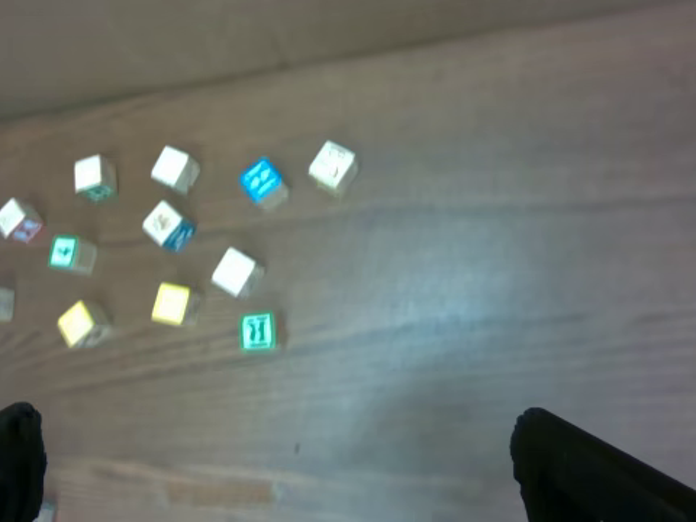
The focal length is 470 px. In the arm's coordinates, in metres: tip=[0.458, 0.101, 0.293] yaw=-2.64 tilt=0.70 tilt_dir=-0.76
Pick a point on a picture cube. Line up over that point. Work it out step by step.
Picture cube: at (174, 173)
Spot straight below the gripper: (382, 387)
Gap right in the image ~ -0.182 m
Gap up in the image ~ 0.192 m
Image right, in the arm's axes = (cos(yaw), sin(yaw)) = (cos(-2.64), sin(-2.64)) = (-0.877, -0.481)
Image up, in the arm's axes = (-sin(yaw), cos(yaw)) = (0.481, -0.877)
Move = gap right * image right + gap up * image up = -0.182 * (-0.877, -0.481) + 0.192 * (0.481, -0.877) = (0.252, -0.081) m
Target = tip + move = (0.458, 0.101) + (0.252, -0.081) = (0.710, 0.020) m
Length of the move = sqrt(0.252**2 + (-0.081)**2) = 0.265 m
Lined up before the move (within 0.02 m)? 0.265 >= 0.02, so no
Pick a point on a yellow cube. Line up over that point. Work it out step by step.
Yellow cube: at (84, 321)
Spot straight below the gripper: (382, 387)
Gap right in the image ~ -0.263 m
Gap up in the image ~ 0.055 m
Image right, in the arm's axes = (cos(yaw), sin(yaw)) = (cos(-2.64), sin(-2.64)) = (-0.877, -0.481)
Image up, in the arm's axes = (-sin(yaw), cos(yaw)) = (0.481, -0.877)
Move = gap right * image right + gap up * image up = -0.263 * (-0.877, -0.481) + 0.055 * (0.481, -0.877) = (0.257, 0.078) m
Target = tip + move = (0.458, 0.101) + (0.257, 0.078) = (0.715, 0.179) m
Length of the move = sqrt(0.257**2 + 0.078**2) = 0.269 m
Lined up before the move (within 0.02 m)? 0.269 >= 0.02, so no
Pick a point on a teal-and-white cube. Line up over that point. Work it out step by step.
Teal-and-white cube: at (258, 324)
Spot straight below the gripper: (382, 387)
Gap right in the image ~ -0.095 m
Gap up in the image ~ 0.050 m
Image right, in the arm's axes = (cos(yaw), sin(yaw)) = (cos(-2.64), sin(-2.64)) = (-0.877, -0.481)
Image up, in the arm's axes = (-sin(yaw), cos(yaw)) = (0.481, -0.877)
Move = gap right * image right + gap up * image up = -0.095 * (-0.877, -0.481) + 0.050 * (0.481, -0.877) = (0.107, 0.002) m
Target = tip + move = (0.458, 0.101) + (0.107, 0.002) = (0.565, 0.103) m
Length of the move = sqrt(0.107**2 + 0.002**2) = 0.107 m
Lined up before the move (within 0.02 m)? 0.107 >= 0.02, so no
